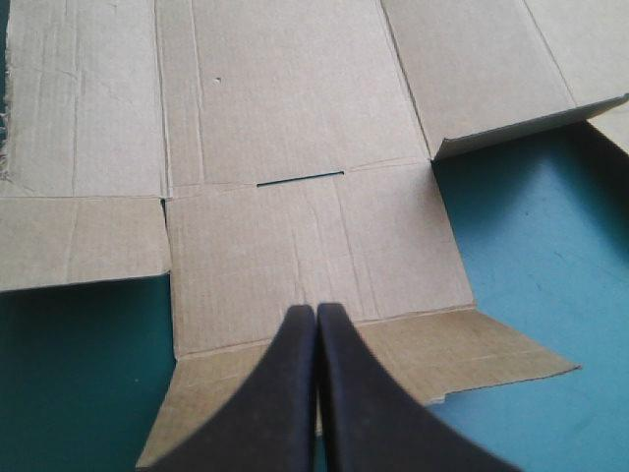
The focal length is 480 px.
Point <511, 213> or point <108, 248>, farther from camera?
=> My answer is point <511, 213>.
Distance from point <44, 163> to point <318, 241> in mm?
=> roughly 183 mm
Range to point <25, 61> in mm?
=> I'd say 348 mm.
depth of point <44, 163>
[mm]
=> Maybe 315 mm.
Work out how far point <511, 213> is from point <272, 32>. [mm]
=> ~215 mm
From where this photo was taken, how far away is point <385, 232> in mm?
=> Roughly 306 mm.
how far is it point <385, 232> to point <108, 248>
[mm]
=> Around 162 mm.
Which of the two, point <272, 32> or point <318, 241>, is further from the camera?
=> Farther: point <272, 32>
